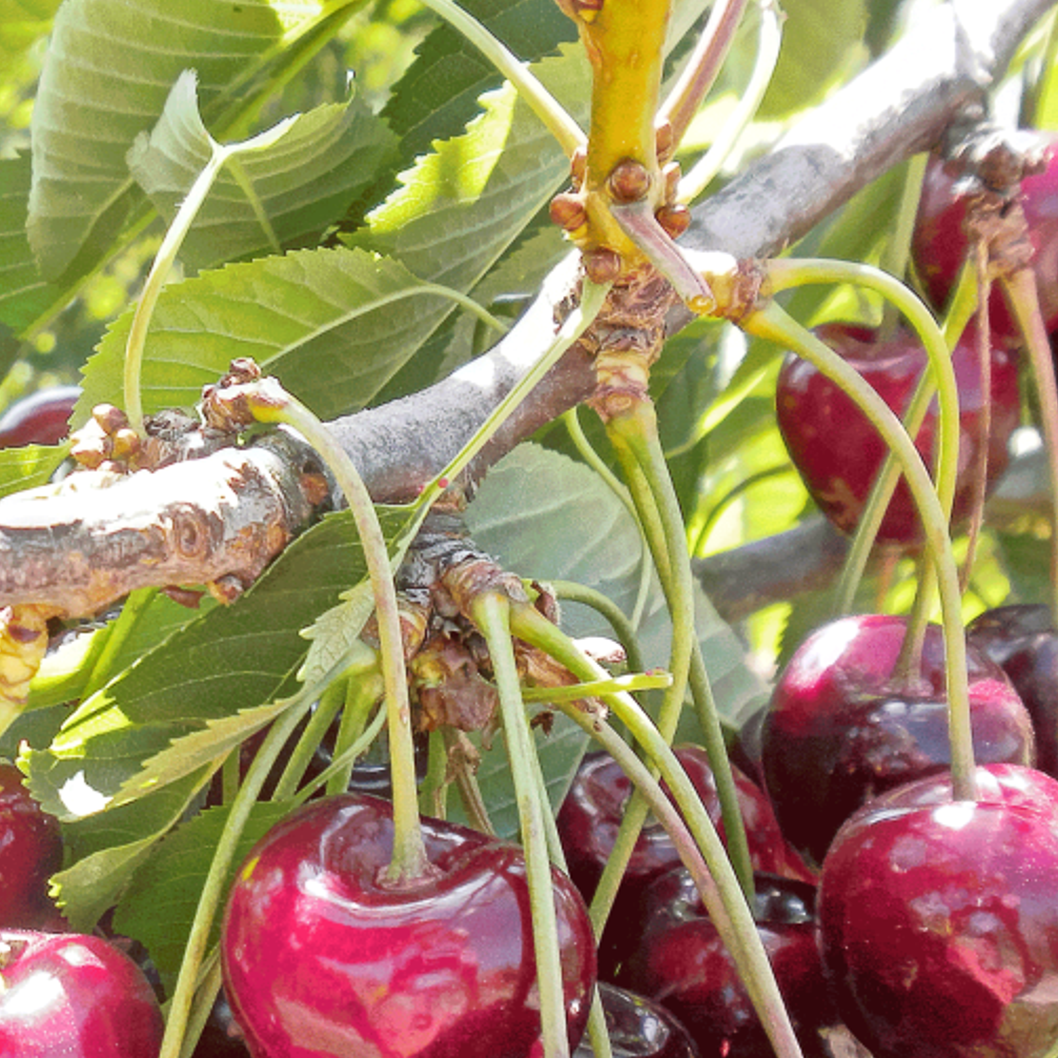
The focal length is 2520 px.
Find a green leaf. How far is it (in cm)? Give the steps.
Position in the image: (276, 329)
Edge pixels: (83, 371), (453, 303)
Span in the image = sqrt((453 - 83)^2 + (371 - 303)^2) = 376 px
Physical span ≈ 3.5 cm
Distance = focal length * physical span / span in the image = 2520 * 3.5 / 376 = 23.5 cm
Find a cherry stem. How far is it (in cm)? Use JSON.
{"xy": [192, 985], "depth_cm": 18.9}
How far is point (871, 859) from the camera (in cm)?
20.6
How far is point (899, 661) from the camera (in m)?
0.24
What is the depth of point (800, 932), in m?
0.22
